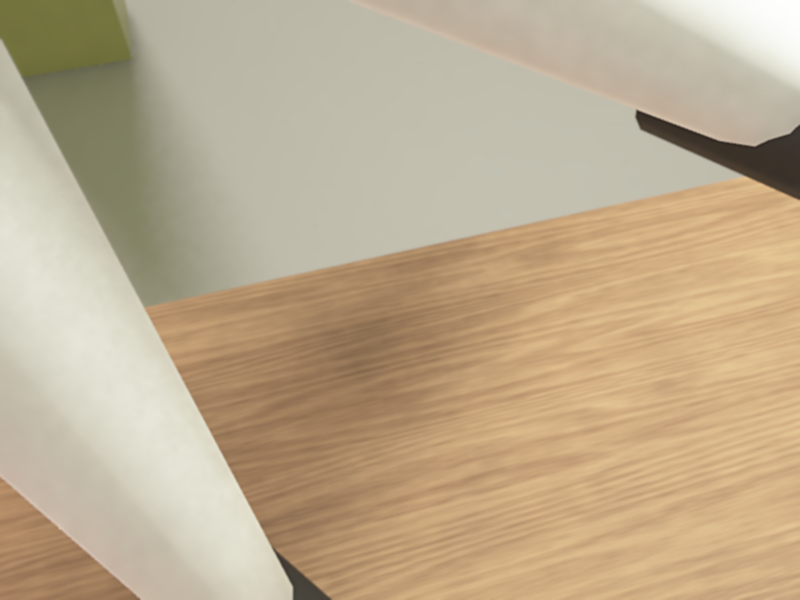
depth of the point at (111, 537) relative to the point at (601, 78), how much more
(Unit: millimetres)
34
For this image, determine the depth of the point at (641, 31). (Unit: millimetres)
148
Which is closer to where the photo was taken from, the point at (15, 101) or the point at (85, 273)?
point at (15, 101)
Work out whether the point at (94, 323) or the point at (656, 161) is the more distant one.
point at (656, 161)
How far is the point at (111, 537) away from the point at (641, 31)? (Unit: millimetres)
175
